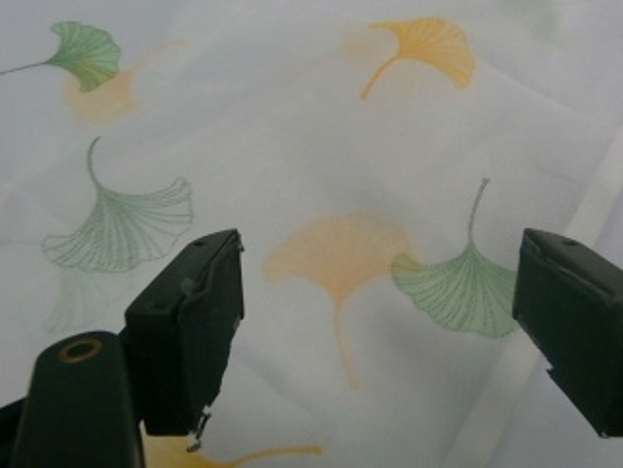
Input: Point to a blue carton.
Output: not in frame
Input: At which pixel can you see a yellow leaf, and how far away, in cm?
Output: [341, 258], 15 cm
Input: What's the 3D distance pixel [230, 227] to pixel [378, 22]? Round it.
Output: 13 cm
